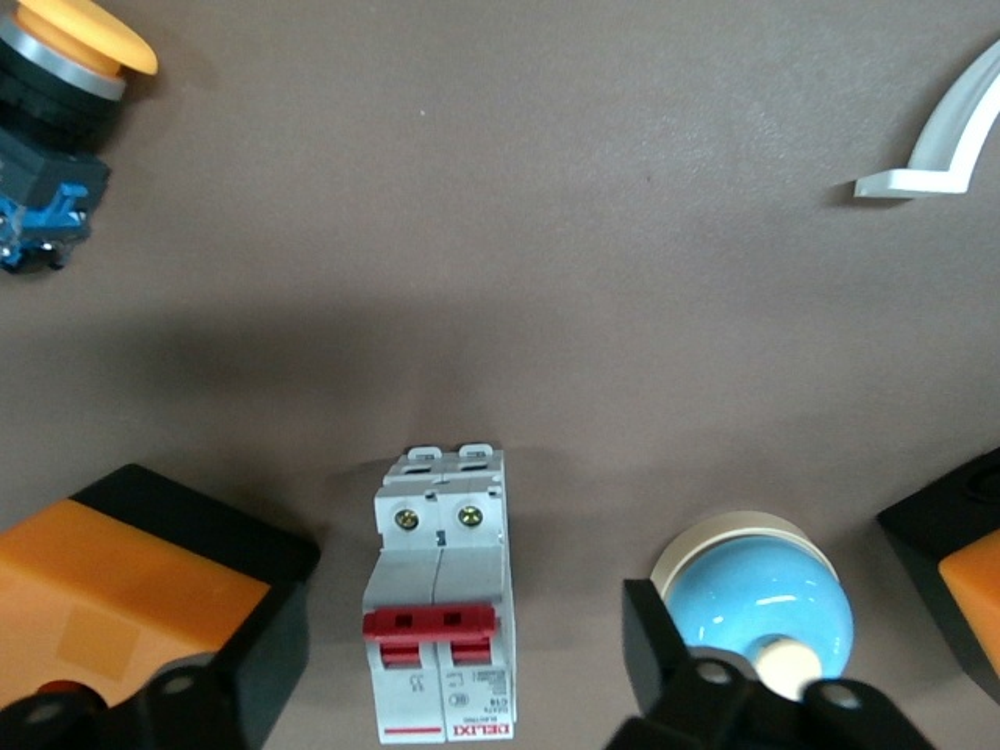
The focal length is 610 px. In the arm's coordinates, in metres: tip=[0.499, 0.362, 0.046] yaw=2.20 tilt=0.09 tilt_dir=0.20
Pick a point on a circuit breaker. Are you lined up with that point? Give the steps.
Circuit breaker: at (442, 611)
Where the gripper would land: (463, 597)
Gap right in the image ≈ -0.003 m
Gap up in the image ≈ 0.008 m (measured parallel to the ground, though from here the point appears below the landing spot)
Image right, in the arm's axes = (cos(yaw), sin(yaw)) = (cos(2.20), sin(2.20)) = (-0.589, 0.808)
Image up, in the arm's axes = (-sin(yaw), cos(yaw)) = (-0.808, -0.589)
Move = gap right × image right + gap up × image up = -0.003 × (-0.589, 0.808) + 0.008 × (-0.808, -0.589) = (-0.005, -0.007) m
New position = tip + move = (0.499, 0.362) + (-0.005, -0.007) = (0.494, 0.355) m
Distance to move = √((-0.005)² + (-0.007)²) = 0.009 m
Lined up (within 0.02 m)? 0.009 < 0.02, so yes
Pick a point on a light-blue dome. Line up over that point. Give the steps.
Light-blue dome: at (750, 586)
Where the gripper would land: (463, 597)
Gap right in the image ≈ 0.086 m
Gap up in the image ≈ -0.008 m
Image right, in the arm's axes = (cos(yaw), sin(yaw)) = (cos(2.20), sin(2.20)) = (-0.589, 0.808)
Image up, in the arm's axes = (-sin(yaw), cos(yaw)) = (-0.808, -0.589)
Move = gap right × image right + gap up × image up = 0.086 × (-0.589, 0.808) + (-0.008) × (-0.808, -0.589) = (-0.044, 0.074) m
New position = tip + move = (0.499, 0.362) + (-0.044, 0.074) = (0.455, 0.436) m
Distance to move = √((-0.044)² + 0.074²) = 0.086 m
Lined up already (within 0.02 m)? 0.086 ≥ 0.02, so no
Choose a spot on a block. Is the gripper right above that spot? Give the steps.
Block: at (442, 696)
Where the gripper would land: (463, 597)
Gap right in the image ≈ -0.004 m
Gap up in the image ≈ -0.019 m
Image right, in the arm's axes = (cos(yaw), sin(yaw)) = (cos(2.20), sin(2.20)) = (-0.589, 0.808)
Image up, in the arm's axes = (-sin(yaw), cos(yaw)) = (-0.808, -0.589)
Move = gap right × image right + gap up × image up = -0.004 × (-0.589, 0.808) + (-0.019) × (-0.808, -0.589) = (0.018, 0.008) m
New position = tip + move = (0.499, 0.362) + (0.018, 0.008) = (0.517, 0.370) m
Distance to move = √(0.018² + 0.008²) = 0.01970 m
Lined up (within 0.02 m)? 0.01970 < 0.02, so yes
